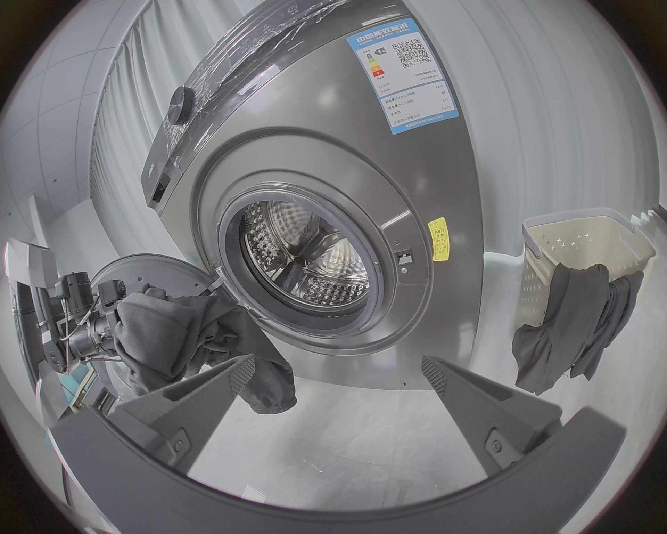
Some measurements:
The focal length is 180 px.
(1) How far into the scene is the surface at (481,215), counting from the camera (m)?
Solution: Looks like 0.161 m.
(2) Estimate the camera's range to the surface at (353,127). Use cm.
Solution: Estimated at 15.2 cm.
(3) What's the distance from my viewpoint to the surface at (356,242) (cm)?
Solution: About 23.1 cm.
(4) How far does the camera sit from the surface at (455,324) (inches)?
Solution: It's 10.1 in away.
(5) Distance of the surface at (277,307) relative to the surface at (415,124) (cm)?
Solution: The distance is about 44.5 cm.
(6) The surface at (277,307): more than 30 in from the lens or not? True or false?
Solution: False
